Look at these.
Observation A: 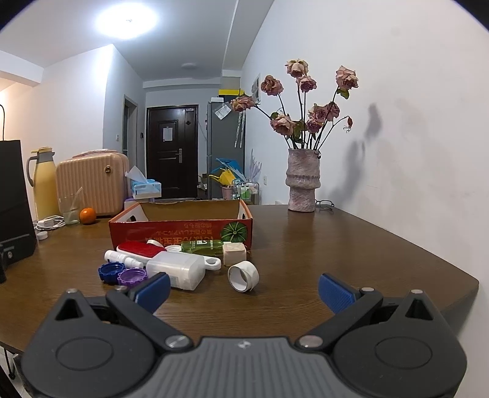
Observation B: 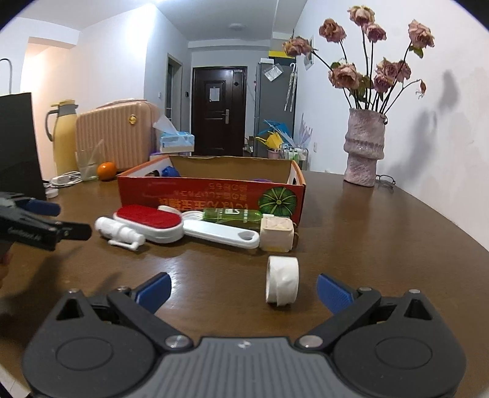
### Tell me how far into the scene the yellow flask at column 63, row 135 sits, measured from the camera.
About 59.1 cm.

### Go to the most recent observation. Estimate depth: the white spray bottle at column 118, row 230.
About 27.5 cm.

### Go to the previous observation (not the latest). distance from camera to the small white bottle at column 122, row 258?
About 37.5 cm.

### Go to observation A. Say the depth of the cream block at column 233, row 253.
About 41.3 cm.

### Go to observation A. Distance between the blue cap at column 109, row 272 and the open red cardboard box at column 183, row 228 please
About 18.3 cm.

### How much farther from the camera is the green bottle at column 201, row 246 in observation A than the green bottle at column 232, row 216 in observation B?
12.5 cm.

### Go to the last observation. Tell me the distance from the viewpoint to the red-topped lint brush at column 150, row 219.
About 29.7 cm.

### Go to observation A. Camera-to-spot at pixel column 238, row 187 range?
About 235.9 cm.

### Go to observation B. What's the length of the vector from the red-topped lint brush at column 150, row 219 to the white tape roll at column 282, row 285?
About 20.5 cm.

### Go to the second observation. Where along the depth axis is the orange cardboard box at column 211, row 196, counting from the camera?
About 34.7 cm.

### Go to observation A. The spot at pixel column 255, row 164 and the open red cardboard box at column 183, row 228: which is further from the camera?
The spot at pixel column 255, row 164.

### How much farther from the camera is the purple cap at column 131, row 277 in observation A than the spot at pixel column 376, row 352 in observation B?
28.1 cm.

